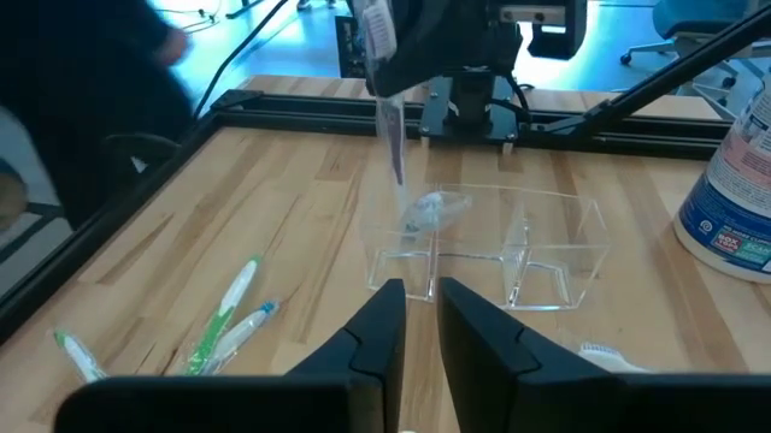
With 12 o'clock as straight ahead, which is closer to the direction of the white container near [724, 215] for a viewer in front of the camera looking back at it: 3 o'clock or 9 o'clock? 9 o'clock
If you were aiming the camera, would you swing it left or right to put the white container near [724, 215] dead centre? right
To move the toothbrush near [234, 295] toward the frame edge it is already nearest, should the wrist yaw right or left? right
